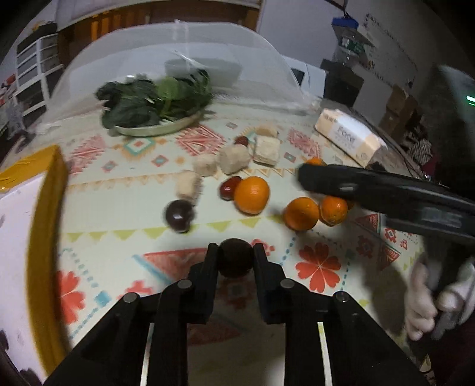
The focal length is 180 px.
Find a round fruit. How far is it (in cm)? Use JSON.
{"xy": [236, 257], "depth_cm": 11.3}
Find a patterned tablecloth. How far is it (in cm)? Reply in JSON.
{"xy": [125, 205], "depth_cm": 15.9}
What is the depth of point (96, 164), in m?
0.19
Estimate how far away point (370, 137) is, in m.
0.26
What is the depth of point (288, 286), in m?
0.08
